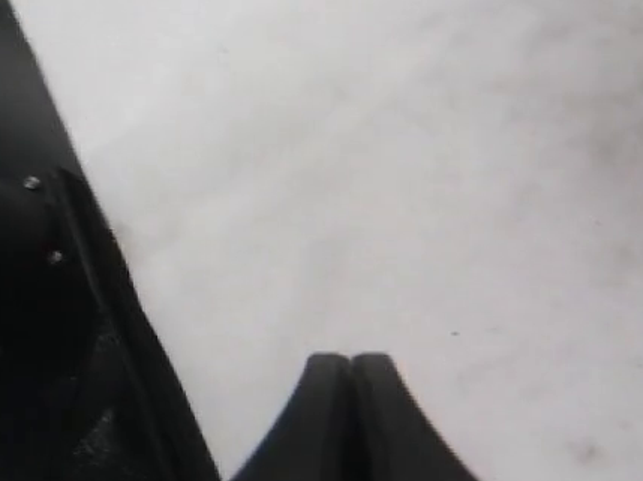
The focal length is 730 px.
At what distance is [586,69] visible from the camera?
0.985 ft

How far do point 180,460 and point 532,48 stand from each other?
23.6 centimetres

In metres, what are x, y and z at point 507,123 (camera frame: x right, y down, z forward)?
(0.080, -0.050, 0.310)

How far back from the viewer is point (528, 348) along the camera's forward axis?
0.868 feet

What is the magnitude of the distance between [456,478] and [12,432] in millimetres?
350

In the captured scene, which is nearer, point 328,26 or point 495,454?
point 495,454

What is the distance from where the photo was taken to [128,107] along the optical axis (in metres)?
0.466

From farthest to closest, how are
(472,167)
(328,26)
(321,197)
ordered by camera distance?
(328,26), (321,197), (472,167)

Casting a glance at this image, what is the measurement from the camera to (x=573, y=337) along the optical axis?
0.844 feet

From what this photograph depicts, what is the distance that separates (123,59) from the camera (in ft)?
1.621

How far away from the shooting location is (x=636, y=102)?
282mm

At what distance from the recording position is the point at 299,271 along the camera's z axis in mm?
335

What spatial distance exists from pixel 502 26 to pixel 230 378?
0.204 metres

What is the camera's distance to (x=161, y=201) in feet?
1.341

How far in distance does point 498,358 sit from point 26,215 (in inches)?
11.06

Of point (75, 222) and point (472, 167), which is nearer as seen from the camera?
point (472, 167)

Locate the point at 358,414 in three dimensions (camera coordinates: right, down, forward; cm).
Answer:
(0.5, 2.3, 9.9)

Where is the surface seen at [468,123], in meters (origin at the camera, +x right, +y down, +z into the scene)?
(0.065, -0.052, 0.321)

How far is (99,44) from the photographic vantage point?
0.519 m

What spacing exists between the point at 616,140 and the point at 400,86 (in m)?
0.111

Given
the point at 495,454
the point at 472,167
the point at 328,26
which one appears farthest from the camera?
the point at 328,26

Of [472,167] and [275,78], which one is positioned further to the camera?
[275,78]

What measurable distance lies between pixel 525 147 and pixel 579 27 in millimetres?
61
